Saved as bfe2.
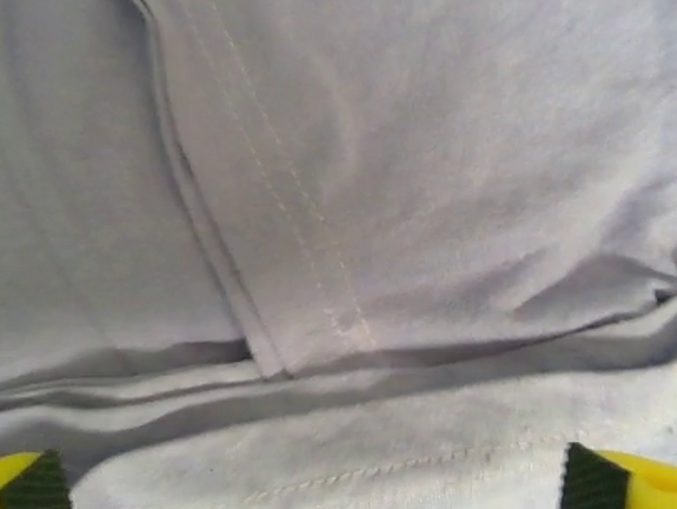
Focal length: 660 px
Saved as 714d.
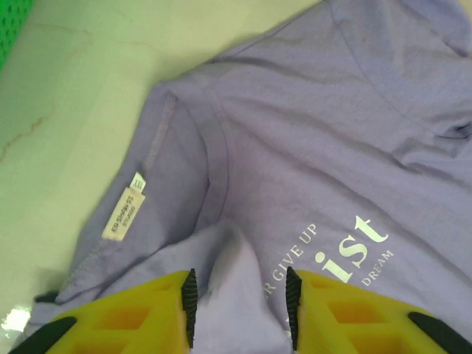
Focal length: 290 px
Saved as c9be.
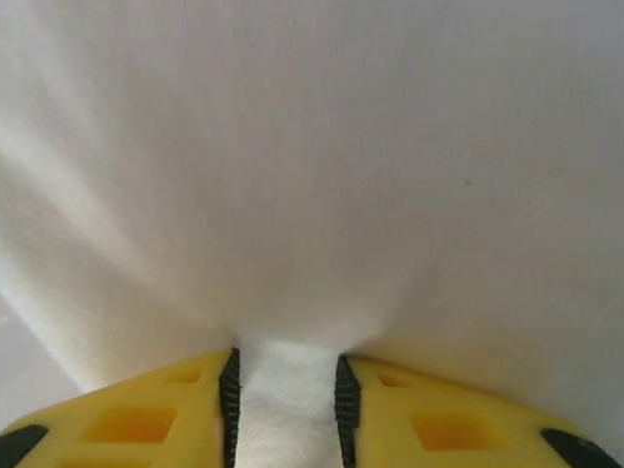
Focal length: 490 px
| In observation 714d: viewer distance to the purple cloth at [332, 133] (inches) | 10.2 |
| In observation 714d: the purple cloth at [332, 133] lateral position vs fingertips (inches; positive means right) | 3.3 |
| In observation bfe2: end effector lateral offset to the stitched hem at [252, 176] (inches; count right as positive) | -0.5 |
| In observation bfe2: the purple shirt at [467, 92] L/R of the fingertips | right |
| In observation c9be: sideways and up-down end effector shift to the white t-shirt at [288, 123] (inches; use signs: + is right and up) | (0.0, 2.0) |
